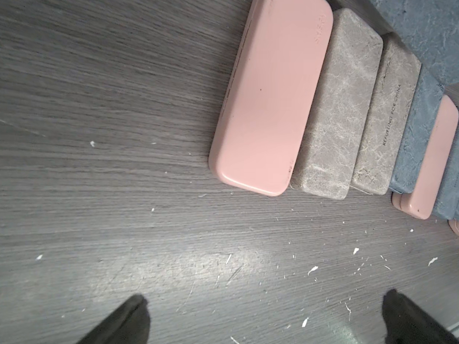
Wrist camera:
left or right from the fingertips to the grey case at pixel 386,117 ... right
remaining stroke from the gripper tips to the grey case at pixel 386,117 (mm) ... 200
